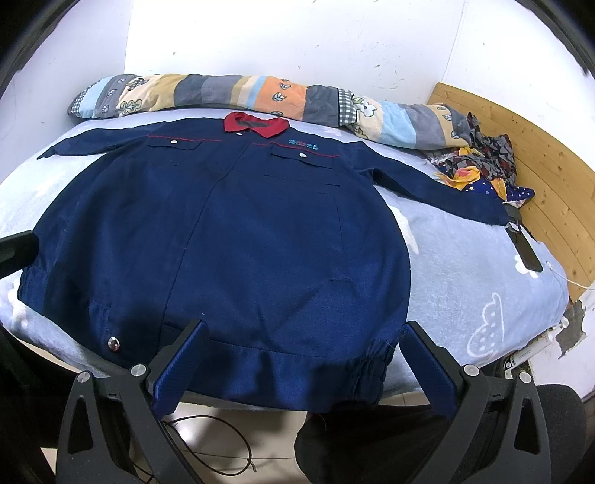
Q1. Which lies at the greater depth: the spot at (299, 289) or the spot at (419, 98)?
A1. Of the spot at (299, 289) and the spot at (419, 98), the one sitting further away is the spot at (419, 98).

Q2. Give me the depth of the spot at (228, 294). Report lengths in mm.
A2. Along the camera's viewing axis, the spot at (228, 294) is 192 mm out.

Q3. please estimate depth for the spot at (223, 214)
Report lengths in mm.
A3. In camera coordinates, the spot at (223, 214) has a depth of 247 mm.

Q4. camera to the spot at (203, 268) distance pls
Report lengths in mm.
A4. Along the camera's viewing axis, the spot at (203, 268) is 200 mm out.

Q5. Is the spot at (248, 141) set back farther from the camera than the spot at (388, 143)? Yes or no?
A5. no

